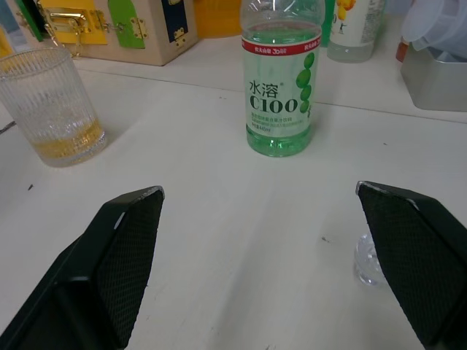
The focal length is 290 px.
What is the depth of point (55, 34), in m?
0.477
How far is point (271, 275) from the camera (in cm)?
18.2
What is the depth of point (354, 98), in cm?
33.5
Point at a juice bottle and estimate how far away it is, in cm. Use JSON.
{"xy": [281, 29], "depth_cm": 20.2}
